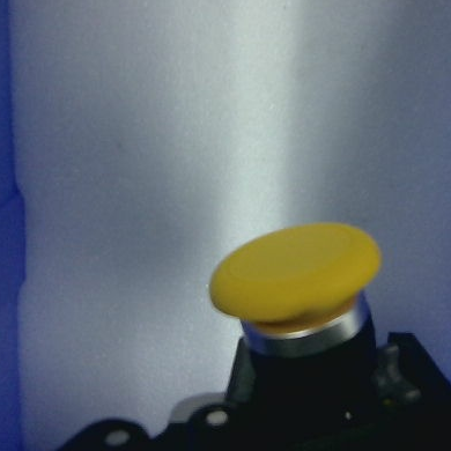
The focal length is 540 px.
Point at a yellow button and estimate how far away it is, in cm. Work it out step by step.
Pixel: (294, 276)
Edge pixels: (211, 292), (379, 262)
Span in pixels = √((379 − 211)² + (292 − 262)²) = 171 px
Real span ≈ 4.3 cm
Depth = focal length × real span / span in pixels = 540 × 4.3 / 171 = 13.6 cm
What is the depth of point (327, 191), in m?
0.210
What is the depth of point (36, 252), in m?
0.196
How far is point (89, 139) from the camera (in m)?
0.191
